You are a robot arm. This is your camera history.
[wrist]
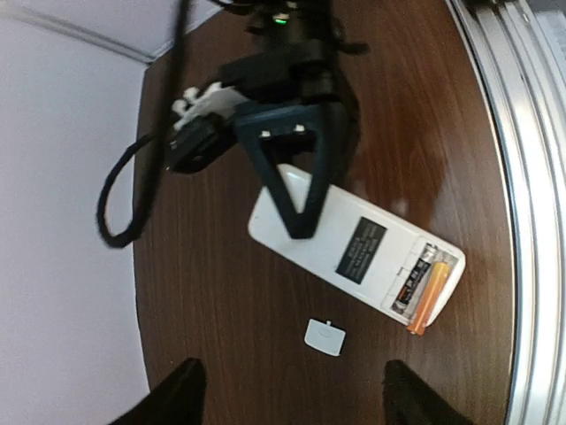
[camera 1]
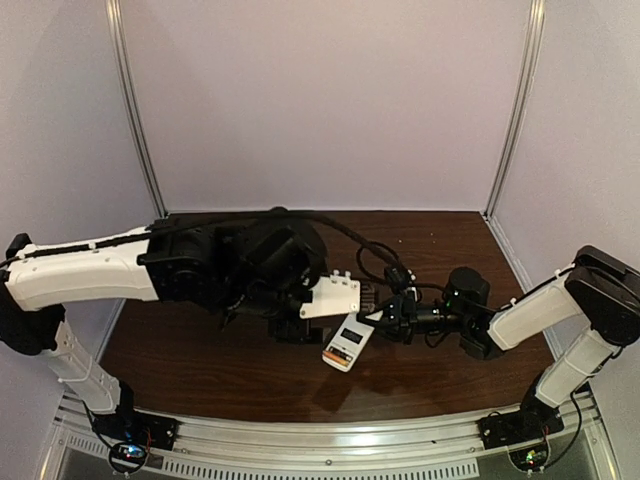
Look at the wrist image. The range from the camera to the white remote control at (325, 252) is 174 mm.
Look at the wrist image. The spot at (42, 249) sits 466 mm from the camera.
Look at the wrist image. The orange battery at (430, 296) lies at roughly 151 mm from the camera.
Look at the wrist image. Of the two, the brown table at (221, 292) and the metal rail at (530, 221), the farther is the brown table.
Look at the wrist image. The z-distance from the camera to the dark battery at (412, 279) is 158 mm.
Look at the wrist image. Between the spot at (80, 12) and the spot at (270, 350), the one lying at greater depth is the spot at (80, 12).
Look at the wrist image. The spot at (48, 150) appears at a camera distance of 488 mm.
